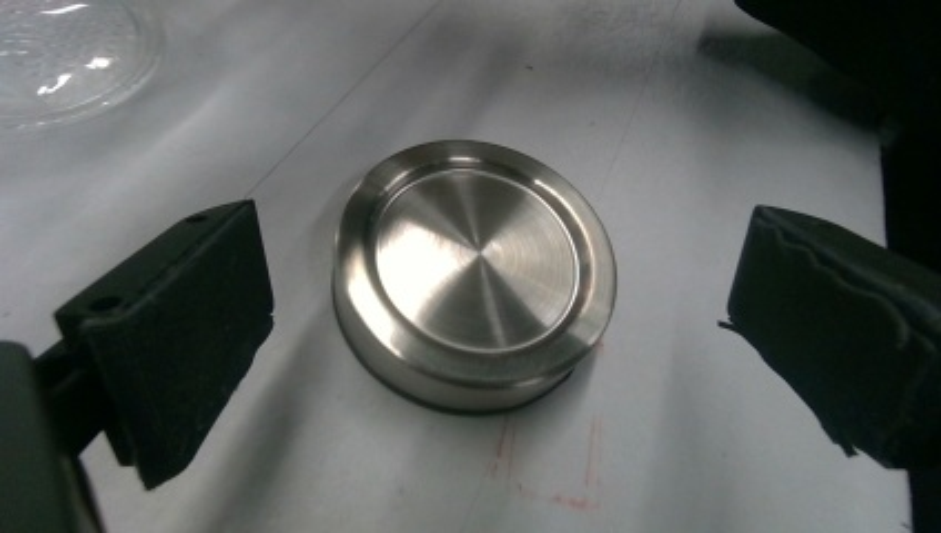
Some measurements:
Does the width of the round brushed-steel lid exceed 0.04 m?

Yes

What depth would a depth sensor at the camera report for the round brushed-steel lid, in m?

0.117 m.

